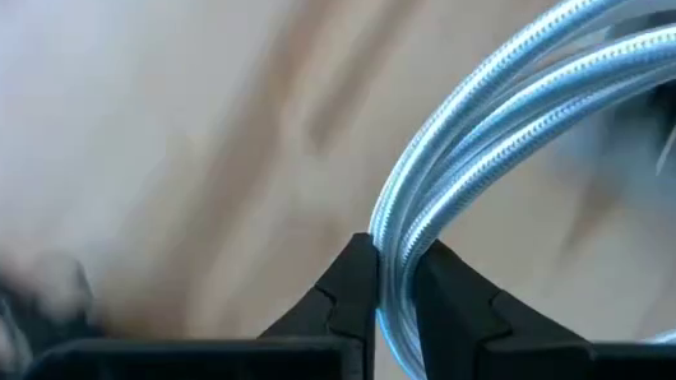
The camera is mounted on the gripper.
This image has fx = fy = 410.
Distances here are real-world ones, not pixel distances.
distance the spot at (376, 378) to the spot at (146, 337): 18.1 cm
the spot at (376, 378) depth from viewpoint: 30.7 cm
Euclidean the spot at (671, 216)–the spot at (80, 133): 44.9 cm
the spot at (51, 96) distance from lens: 32.9 cm
3D dist the spot at (51, 96) to the spot at (620, 287): 45.7 cm
the spot at (80, 133) observed depth: 32.7 cm
